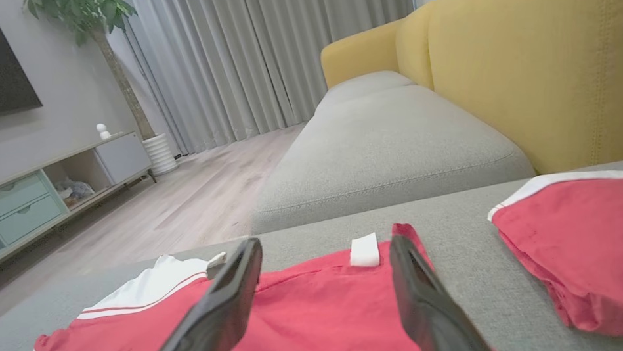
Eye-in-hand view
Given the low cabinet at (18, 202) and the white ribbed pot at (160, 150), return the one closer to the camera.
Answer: Between the low cabinet at (18, 202) and the white ribbed pot at (160, 150), the one that comes first in depth is the low cabinet.
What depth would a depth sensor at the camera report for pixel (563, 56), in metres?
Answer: From the lens, pixel (563, 56) is about 0.49 metres away.
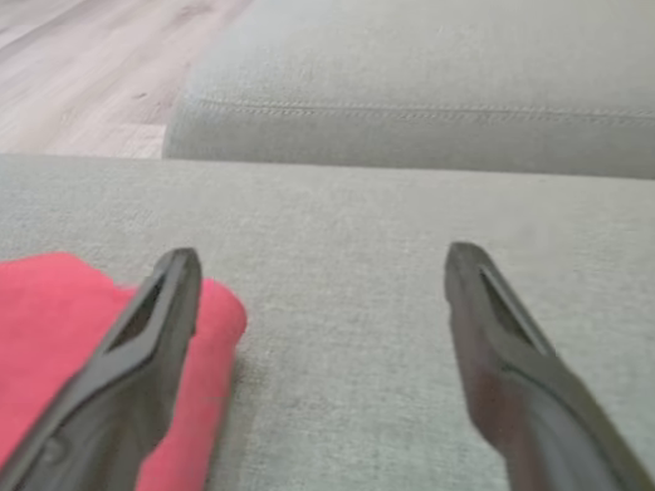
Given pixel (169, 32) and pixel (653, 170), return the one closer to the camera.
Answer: Between pixel (169, 32) and pixel (653, 170), the one that comes first in depth is pixel (653, 170).
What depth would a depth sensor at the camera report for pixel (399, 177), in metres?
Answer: From the lens, pixel (399, 177) is about 0.35 metres away.
